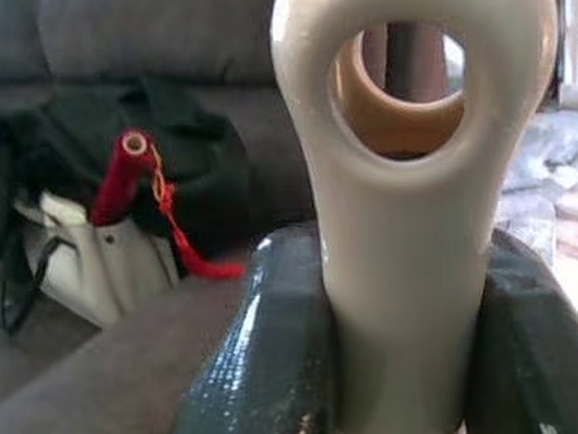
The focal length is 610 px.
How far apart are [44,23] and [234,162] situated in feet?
1.84

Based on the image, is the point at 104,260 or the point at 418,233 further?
the point at 104,260

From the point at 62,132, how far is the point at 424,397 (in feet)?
2.64

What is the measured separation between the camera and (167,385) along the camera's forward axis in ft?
1.95

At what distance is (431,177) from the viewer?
0.06 metres

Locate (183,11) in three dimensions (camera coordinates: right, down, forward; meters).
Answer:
(-0.144, -0.286, 0.877)

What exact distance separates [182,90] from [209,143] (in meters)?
0.13

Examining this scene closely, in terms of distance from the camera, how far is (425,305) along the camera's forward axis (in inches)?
2.70

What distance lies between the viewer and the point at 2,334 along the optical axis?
0.90 meters

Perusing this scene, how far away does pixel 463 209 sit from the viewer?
6.3cm

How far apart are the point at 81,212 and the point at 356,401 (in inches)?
30.72

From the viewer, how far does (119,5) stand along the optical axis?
94.4 centimetres

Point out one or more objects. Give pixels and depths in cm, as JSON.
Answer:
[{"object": "broom handle", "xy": [409, 217], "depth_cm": 6.2}]

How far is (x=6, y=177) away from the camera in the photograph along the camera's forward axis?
0.89 metres

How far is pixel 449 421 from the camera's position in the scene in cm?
8.2

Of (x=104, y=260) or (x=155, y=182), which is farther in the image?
(x=104, y=260)

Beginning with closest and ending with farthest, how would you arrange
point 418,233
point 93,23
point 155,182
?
1. point 418,233
2. point 155,182
3. point 93,23

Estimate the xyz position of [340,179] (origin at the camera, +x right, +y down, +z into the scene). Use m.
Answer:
(0.005, -0.004, 0.064)
